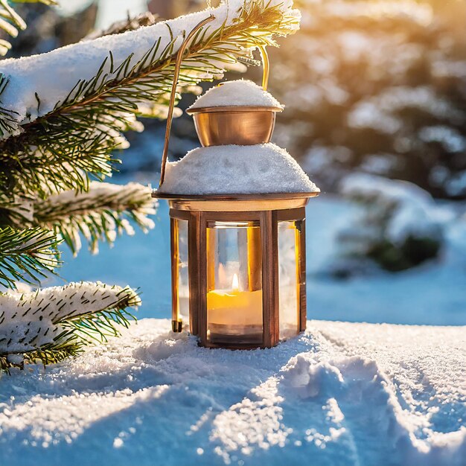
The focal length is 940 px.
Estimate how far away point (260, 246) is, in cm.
79.0
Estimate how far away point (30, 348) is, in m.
0.705
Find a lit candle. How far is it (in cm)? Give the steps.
Position in the image: (234, 312)
Edges: (207, 308), (261, 316)
Size in pixels = sqrt((261 - 207)^2 + (316 - 308)^2) = 55 px
Actual size ≈ 4.6 cm
Distance = focal length * actual size / size in pixels = 940 * 4.6 / 55 = 78.6 cm
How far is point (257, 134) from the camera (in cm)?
79.6
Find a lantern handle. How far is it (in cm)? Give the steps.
Position in the image: (173, 94)
Edges: (158, 186), (203, 19)
Size in pixels = sqrt((203 - 158)^2 + (186 - 19)^2) = 173 px
Actual size ≈ 13.4 cm
Distance = focal length * actual size / size in pixels = 940 * 13.4 / 173 = 72.8 cm
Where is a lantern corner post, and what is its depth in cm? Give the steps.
Position in the image: (269, 278)
Edges: (268, 211), (271, 346)
Size in pixels = sqrt((271 - 268)^2 + (346 - 211)^2) = 135 px
Actual size ≈ 11.2 cm
Distance = focal length * actual size / size in pixels = 940 * 11.2 / 135 = 78.0 cm
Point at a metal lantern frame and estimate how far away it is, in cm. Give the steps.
Position in the image: (233, 212)
Edges: (211, 16), (246, 346)
Size in pixels = sqrt((246 - 211)^2 + (346 - 16)^2) = 332 px
Actual size ≈ 27.6 cm
Distance = focal length * actual size / size in pixels = 940 * 27.6 / 332 = 78.1 cm
